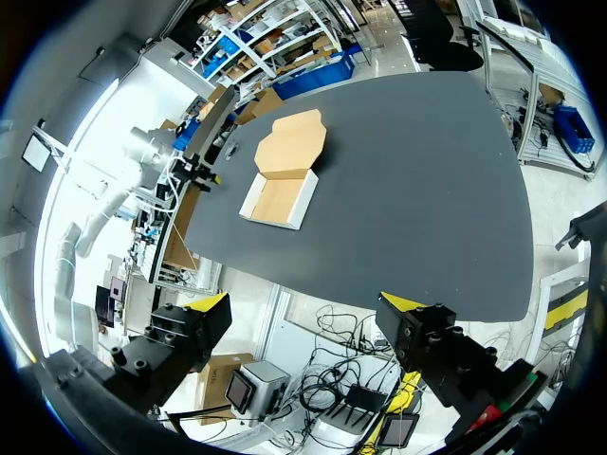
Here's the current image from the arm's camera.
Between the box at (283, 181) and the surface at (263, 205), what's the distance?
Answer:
89 mm
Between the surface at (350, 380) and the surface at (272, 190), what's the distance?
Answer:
970 mm
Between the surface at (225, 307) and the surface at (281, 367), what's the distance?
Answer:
1244 mm
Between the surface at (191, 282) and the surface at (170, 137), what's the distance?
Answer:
2337 mm
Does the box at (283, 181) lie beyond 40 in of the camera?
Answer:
no
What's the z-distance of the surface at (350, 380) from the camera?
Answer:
780 mm
